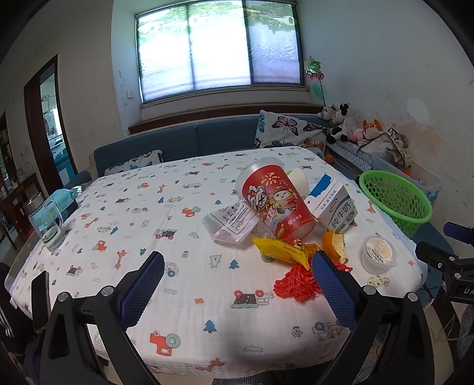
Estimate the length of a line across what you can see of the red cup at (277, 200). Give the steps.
Physical size ≈ 6.4 cm
Endpoints: (257, 212), (296, 190)
Apparent size = √((296 − 257)² + (212 − 190)²) = 45 px
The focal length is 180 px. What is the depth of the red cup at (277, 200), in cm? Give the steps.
Depth = focal length × physical size ÷ apparent size = 180 × 6.4 ÷ 45 = 25.6 cm
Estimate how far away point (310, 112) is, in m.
1.61
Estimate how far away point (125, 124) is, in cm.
144.3
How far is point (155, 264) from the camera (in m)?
0.10
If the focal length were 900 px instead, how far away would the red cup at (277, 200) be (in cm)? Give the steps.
Depth = focal length × physical size ÷ apparent size = 900 × 6.4 ÷ 45 = 128.0 cm
